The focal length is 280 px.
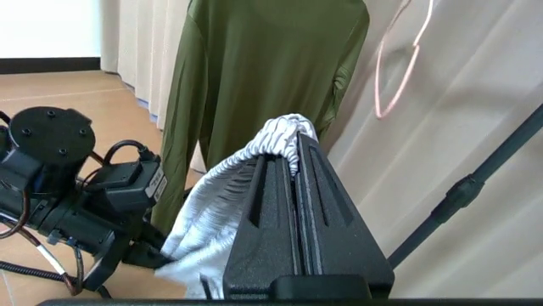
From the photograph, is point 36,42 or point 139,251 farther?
point 36,42

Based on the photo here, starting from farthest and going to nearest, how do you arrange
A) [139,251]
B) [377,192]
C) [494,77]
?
[377,192]
[494,77]
[139,251]

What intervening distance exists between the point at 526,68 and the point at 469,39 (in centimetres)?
11.6

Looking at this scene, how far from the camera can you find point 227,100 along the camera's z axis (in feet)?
2.053

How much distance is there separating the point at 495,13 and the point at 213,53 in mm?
548

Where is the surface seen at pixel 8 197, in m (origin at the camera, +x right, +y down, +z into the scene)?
(-0.251, 0.039, 0.256)

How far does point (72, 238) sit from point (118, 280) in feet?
2.450

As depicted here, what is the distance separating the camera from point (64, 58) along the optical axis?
64.54 inches

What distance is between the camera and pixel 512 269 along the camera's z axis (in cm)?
66.4

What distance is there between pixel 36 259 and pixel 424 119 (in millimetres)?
1184

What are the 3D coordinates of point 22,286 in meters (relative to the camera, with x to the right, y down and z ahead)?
(-0.715, 0.370, 0.771)

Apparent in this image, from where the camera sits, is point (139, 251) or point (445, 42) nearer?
point (139, 251)

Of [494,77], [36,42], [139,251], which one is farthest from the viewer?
[36,42]

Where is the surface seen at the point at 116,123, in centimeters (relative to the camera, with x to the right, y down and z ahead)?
(-79.1, -16.5, 138.2)

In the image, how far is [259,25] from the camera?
530mm

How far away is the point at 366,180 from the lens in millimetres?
796

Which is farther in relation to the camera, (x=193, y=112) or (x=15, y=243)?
(x=15, y=243)

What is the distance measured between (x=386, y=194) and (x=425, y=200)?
0.097 m

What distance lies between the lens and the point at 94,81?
5.198ft

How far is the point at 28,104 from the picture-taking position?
51.91 inches

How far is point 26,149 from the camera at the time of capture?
0.227 m

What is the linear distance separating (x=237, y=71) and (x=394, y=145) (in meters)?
0.442

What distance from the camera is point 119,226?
0.288m
